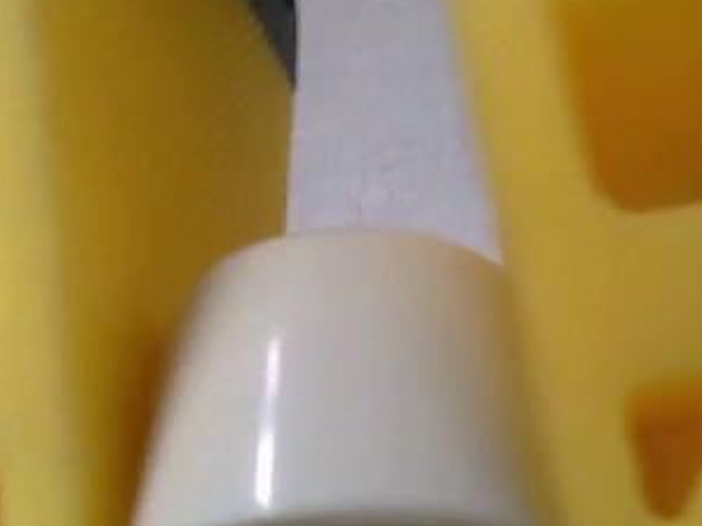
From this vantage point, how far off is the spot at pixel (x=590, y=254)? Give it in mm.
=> 38 mm
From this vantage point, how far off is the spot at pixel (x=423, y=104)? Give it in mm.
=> 439 mm
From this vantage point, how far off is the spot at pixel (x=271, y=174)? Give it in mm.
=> 83 mm
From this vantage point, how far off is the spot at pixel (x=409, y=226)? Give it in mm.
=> 386 mm
